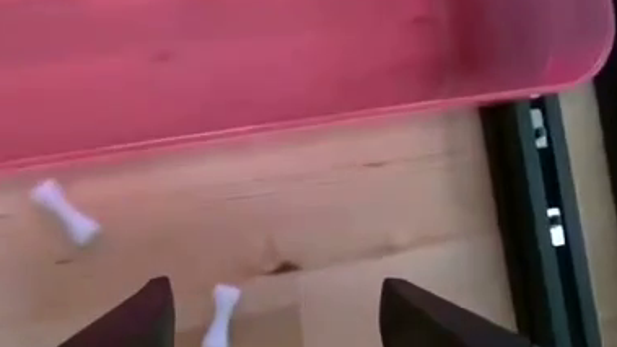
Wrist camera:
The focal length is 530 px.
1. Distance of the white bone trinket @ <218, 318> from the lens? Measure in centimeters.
18.6 cm
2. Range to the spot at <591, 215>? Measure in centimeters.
21.9 cm
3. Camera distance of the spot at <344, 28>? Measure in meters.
0.207 m
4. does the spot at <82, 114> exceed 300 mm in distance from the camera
no
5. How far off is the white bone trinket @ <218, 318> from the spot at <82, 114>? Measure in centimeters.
8.8 cm
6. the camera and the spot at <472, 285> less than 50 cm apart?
yes
